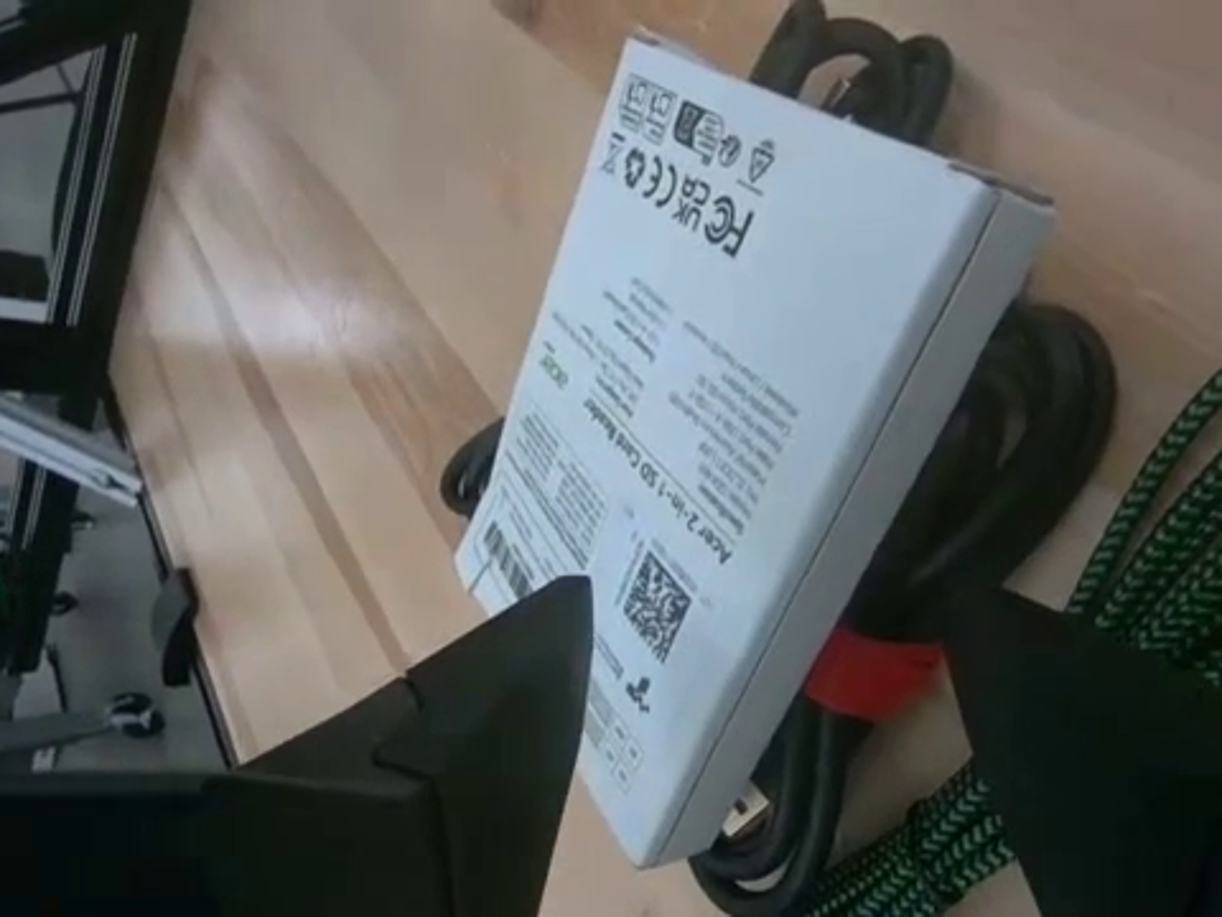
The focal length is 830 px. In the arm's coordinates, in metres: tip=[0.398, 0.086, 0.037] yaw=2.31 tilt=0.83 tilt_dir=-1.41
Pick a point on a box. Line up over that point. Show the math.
Box: at (742, 485)
Going straight down, the gripper lands at: (787, 606)
Offset right in the image ≈ -0.006 m
Offset up in the image ≈ 0.015 m
Image right, in the arm's axes = (cos(yaw), sin(yaw)) = (cos(2.31), sin(2.31)) = (-0.674, 0.739)
Image up, in the arm's axes = (-sin(yaw), cos(yaw)) = (-0.739, -0.674)
Move = offset right × image right + offset up × image up = -0.006 × (-0.674, 0.739) + 0.015 × (-0.739, -0.674) = (-0.007, -0.015) m
Goal = tip + move = (0.398, 0.086) + (-0.007, -0.015) = (0.391, 0.071) m
Distance to move = √((-0.007)² + (-0.015)²) = 0.017 m
Lined up before moving (within 0.02 m)? 0.017 < 0.02, so yes
